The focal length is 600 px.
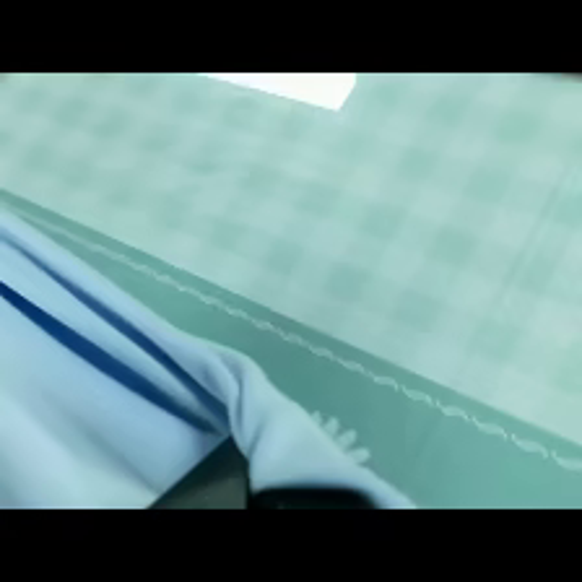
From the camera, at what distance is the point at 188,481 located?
14.4cm

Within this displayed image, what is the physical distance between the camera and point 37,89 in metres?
0.57
